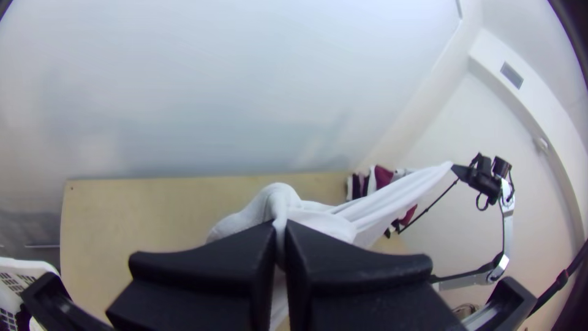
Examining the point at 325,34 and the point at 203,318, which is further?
the point at 325,34

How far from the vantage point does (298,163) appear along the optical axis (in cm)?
86.8

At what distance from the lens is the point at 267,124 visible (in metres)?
0.637

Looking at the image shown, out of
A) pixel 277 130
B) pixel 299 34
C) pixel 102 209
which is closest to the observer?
pixel 102 209

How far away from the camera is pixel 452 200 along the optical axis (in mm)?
1050

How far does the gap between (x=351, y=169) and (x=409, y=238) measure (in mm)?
742

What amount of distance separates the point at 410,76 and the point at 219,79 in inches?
34.33

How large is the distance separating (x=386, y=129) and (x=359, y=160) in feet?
0.772

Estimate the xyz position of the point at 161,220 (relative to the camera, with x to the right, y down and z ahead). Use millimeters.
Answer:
(-283, 123, 441)

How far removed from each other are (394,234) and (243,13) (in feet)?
3.338

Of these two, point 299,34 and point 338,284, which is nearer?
point 338,284

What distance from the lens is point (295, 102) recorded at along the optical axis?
24.47 inches

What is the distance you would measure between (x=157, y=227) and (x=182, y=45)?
1.333 feet

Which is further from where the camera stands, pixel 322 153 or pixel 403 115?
pixel 403 115

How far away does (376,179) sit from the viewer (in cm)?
84.4

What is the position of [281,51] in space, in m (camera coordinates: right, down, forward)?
(0.006, -0.295, 0.472)

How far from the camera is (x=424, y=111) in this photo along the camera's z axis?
1.028 meters

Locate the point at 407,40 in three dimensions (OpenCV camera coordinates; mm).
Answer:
(520, -521, 619)

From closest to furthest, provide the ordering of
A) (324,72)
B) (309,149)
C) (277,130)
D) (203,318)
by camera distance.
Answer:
(203,318) → (324,72) → (277,130) → (309,149)

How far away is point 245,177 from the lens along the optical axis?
695mm

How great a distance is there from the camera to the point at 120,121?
1.248 ft

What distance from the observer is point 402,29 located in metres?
0.561

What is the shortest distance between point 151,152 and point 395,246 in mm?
986
